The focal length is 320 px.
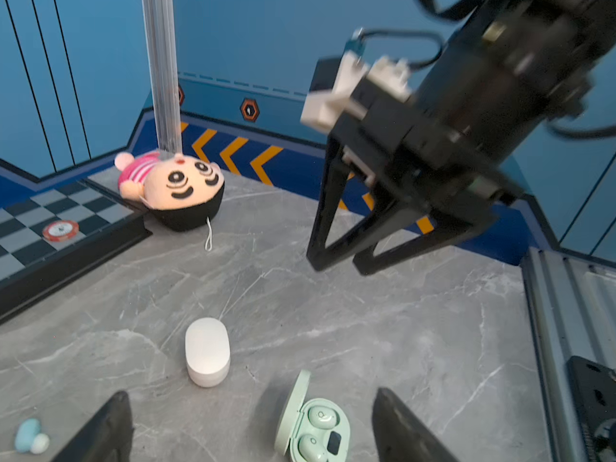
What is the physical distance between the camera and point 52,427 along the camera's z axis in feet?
0.760

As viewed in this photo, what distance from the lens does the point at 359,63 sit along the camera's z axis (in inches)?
9.19

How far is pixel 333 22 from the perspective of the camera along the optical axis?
1.723 ft

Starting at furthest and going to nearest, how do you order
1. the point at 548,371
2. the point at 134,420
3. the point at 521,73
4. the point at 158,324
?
1. the point at 548,371
2. the point at 158,324
3. the point at 134,420
4. the point at 521,73

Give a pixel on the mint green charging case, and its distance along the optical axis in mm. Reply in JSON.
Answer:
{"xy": [336, 461], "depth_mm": 241}

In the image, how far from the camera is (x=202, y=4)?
1.916 feet

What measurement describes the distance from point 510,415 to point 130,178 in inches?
20.23

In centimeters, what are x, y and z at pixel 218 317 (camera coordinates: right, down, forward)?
(-10.2, 8.9, 34.9)

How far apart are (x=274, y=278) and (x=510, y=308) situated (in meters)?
0.287

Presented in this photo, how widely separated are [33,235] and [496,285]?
23.36 inches

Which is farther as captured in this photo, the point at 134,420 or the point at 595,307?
the point at 595,307

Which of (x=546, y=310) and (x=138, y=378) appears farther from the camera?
(x=546, y=310)

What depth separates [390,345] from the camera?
364mm

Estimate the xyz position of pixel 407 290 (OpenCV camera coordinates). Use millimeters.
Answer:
(120, 70, 439)

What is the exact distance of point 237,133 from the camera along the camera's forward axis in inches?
26.74

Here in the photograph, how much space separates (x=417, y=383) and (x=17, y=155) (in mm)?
638

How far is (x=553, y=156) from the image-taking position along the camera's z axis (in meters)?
0.507

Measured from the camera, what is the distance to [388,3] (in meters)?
0.489
